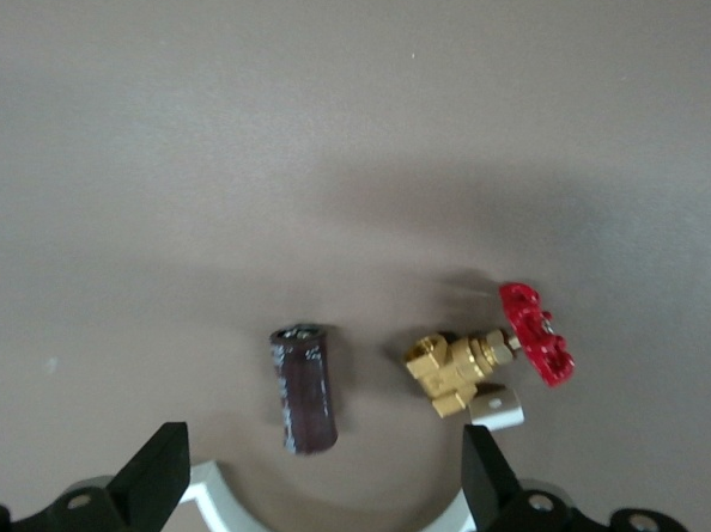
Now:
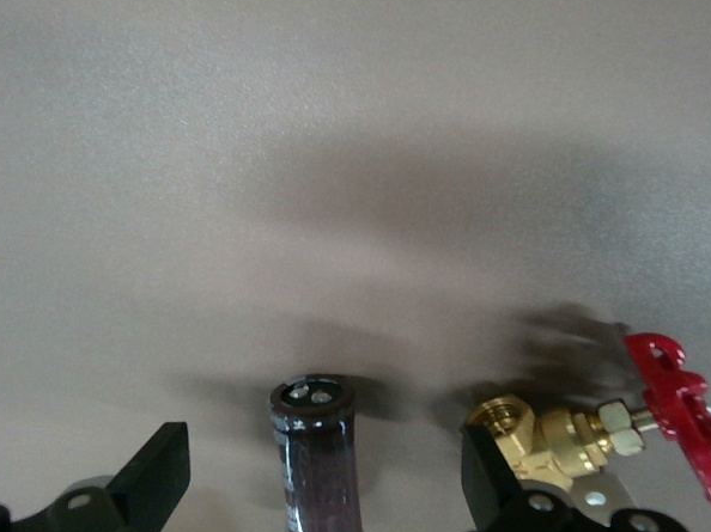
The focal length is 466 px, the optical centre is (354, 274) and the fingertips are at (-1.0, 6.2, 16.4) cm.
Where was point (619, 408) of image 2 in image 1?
[498, 334]
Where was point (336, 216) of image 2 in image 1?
[312, 214]
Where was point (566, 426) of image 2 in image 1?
[466, 349]
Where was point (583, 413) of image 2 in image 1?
[477, 339]
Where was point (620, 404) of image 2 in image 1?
[499, 331]
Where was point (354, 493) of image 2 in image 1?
[329, 402]
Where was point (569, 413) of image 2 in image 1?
[468, 340]
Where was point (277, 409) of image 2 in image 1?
[274, 343]
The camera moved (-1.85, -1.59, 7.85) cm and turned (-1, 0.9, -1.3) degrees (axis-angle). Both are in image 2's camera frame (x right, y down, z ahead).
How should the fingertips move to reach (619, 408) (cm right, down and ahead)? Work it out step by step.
Match in image 1: (498, 334)
Lens distortion: small
With the camera's turn undone = (498, 334) rotated by (1, -0.9, 1.3) degrees = (488, 329)
Parallax in x = 488 - 619 = -131 px
Pixels from centre = 488 - 354 = 134 px
Depth = (focal length · move right - pixels from centre · move ahead) / parallax = (466 · (-1.85) - 134 · 7.85) / (-131) = (-862.1 - 1051.9) / (-131) = -1914 / (-131) = 14.6 cm
Right of the camera = (x - centre x) · depth / focal length = (619 - 354) · 14.6 / 466 = 8.3 cm
Down from the camera = (y - centre y) · depth / focal length = (408 - 274) · 14.6 / 466 = 4.2 cm
Offset = (right, down, depth) - fingertips = (8.3, 4.2, 14.6) - (-1.0, 6.2, 16.4) = (9.3, -2.0, -1.8) cm
Is that point where the fingertips would close? no
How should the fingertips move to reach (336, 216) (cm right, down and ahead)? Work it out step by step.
Match in image 1: (312, 214)
Lens distortion: small
With the camera's turn undone = (312, 214) rotated by (1, -0.9, 1.3) degrees = (306, 205)
Parallax in x = 306 - 336 = -30 px
Pixels from centre = 306 - 354 = -48 px
Depth = (focal length · move right - pixels from centre · move ahead) / parallax = (466 · (-1.85) - (-48) · 7.85) / (-30) = (-862.1 - (-376.8)) / (-30) = -485.3 / (-30) = 16.2 cm
Right of the camera = (x - centre x) · depth / focal length = (336 - 354) · 16.2 / 466 = -0.6 cm
Down from the camera = (y - centre y) · depth / focal length = (216 - 274) · 16.2 / 466 = -2.0 cm
Offset = (right, down, depth) - fingertips = (-0.6, -2.0, 16.2) - (-1.0, 6.2, 16.4) = (0.4, -8.2, -0.2) cm
Is that point where the fingertips would close? no
